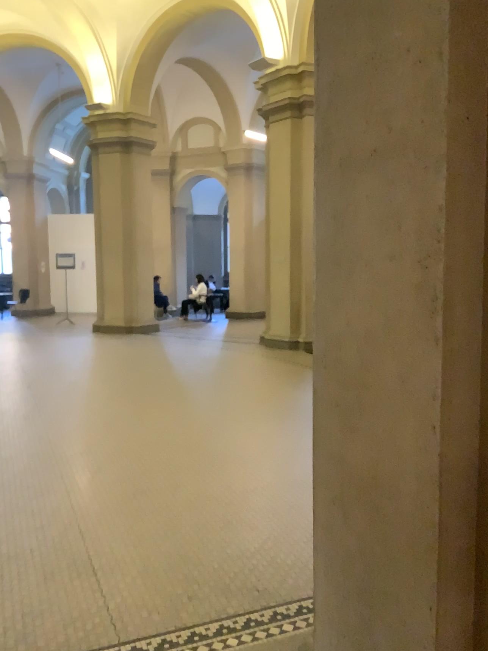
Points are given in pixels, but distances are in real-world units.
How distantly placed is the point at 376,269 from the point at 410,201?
19cm

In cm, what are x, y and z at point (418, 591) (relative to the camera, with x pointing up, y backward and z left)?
(-58, -135, -38)

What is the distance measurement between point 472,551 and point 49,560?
8.00 ft

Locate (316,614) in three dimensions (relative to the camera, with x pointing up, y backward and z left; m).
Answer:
(-0.83, -1.79, -0.21)

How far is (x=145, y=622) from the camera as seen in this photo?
2599mm

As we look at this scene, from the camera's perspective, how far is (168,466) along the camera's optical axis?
4532 mm

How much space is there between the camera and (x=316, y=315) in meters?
1.71

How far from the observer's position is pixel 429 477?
1304 mm

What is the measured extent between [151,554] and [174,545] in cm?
14

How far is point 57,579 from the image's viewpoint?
293 cm

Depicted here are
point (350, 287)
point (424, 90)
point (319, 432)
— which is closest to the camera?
point (424, 90)

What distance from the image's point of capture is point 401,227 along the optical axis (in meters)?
1.34

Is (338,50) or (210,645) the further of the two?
(210,645)

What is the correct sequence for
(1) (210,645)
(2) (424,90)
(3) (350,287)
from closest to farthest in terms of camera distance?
(2) (424,90)
(3) (350,287)
(1) (210,645)

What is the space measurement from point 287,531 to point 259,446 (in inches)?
61.3

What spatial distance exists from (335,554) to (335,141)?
3.63 ft

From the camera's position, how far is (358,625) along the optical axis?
5.22ft

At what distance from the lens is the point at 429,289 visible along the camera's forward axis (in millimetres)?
1279

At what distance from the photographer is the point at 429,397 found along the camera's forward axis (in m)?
1.30

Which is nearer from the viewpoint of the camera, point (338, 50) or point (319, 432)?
point (338, 50)

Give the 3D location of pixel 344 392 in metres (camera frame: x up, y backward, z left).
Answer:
(-0.17, -1.59, -0.26)

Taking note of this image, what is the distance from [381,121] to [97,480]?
351 cm
